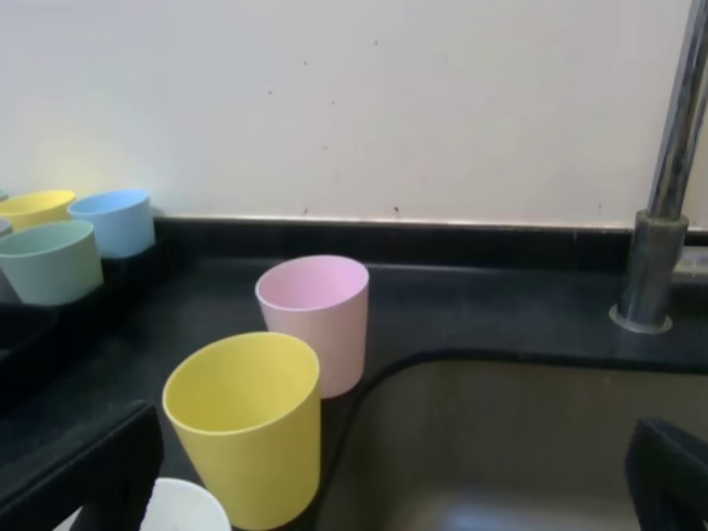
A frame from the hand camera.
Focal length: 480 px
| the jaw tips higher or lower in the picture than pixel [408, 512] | higher |
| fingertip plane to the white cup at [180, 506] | 4.6 centimeters |
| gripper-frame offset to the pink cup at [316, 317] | 5.5 centimeters left, 9.1 centimeters down, 17.9 centimeters forward |
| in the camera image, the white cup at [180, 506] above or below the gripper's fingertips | below |
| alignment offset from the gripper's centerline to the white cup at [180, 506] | 8.4 centimeters left, 8.8 centimeters down |
